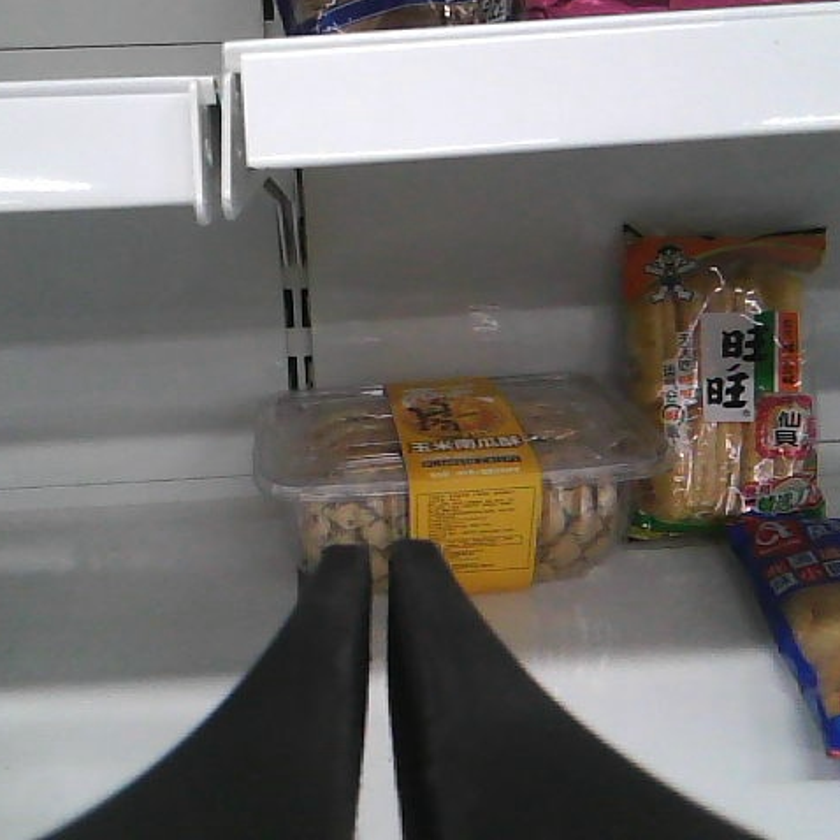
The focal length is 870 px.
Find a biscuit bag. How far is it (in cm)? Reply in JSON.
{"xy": [712, 303], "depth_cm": 55.5}
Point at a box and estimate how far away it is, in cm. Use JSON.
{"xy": [329, 448], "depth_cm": 51.7}
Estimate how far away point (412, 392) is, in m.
0.581
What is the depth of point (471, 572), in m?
0.502
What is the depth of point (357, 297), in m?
0.598
